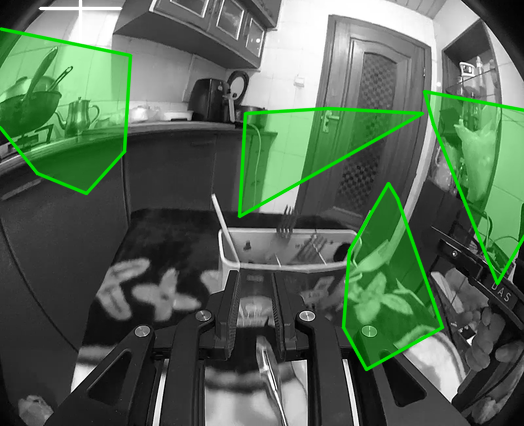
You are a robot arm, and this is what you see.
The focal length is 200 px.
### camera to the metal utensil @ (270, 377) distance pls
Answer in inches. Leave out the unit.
6.9

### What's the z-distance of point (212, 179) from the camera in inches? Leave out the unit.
35.9

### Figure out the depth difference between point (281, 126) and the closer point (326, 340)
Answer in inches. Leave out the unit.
53.6

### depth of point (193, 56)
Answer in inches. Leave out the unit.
38.2

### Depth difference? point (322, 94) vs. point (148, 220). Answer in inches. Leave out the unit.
30.6

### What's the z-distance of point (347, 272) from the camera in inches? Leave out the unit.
8.2

